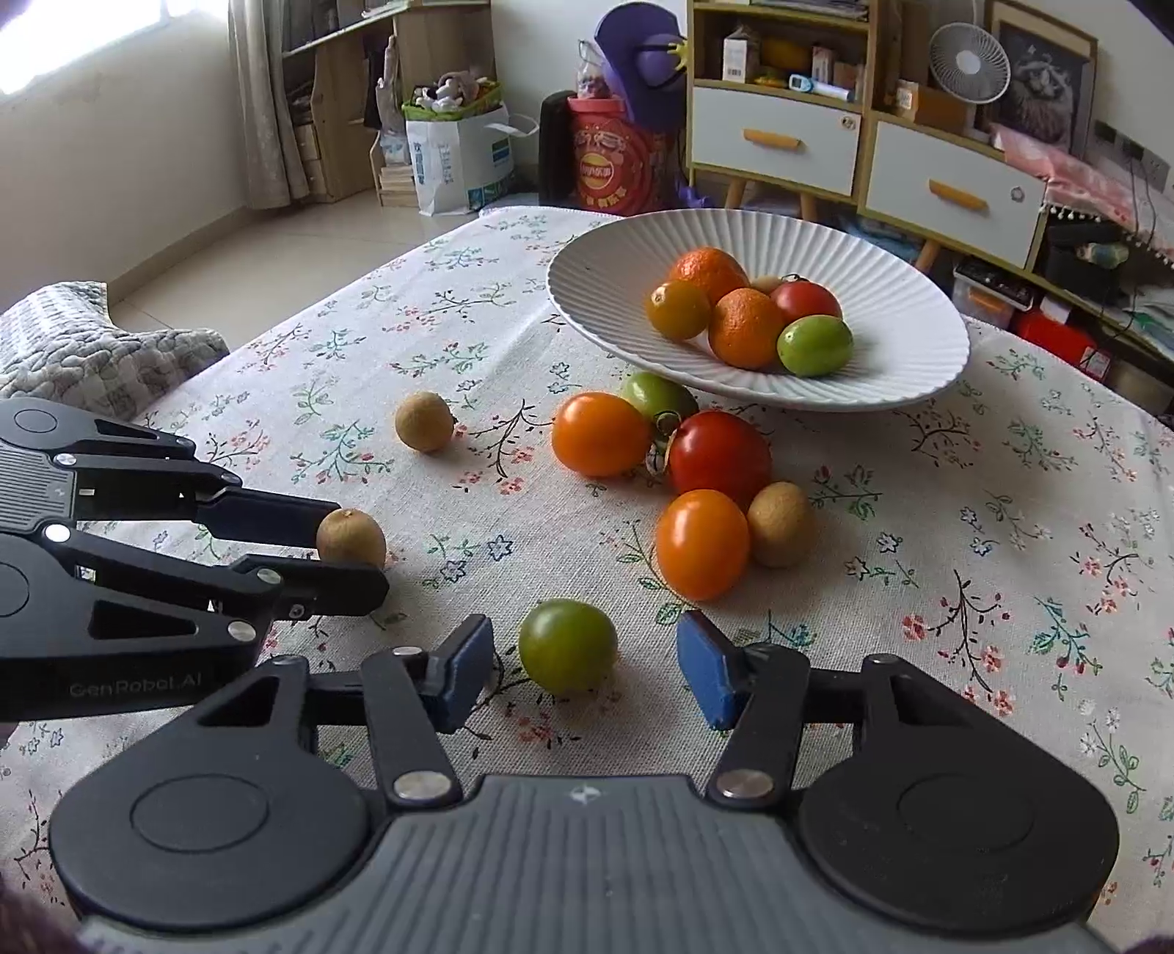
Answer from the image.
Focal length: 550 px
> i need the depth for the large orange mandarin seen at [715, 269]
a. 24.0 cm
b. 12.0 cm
a.
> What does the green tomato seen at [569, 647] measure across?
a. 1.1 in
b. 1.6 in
a.
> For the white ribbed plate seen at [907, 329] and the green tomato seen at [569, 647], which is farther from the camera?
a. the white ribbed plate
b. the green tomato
a.
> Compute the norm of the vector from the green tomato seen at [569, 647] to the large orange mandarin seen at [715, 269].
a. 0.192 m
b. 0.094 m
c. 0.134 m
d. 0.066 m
a.
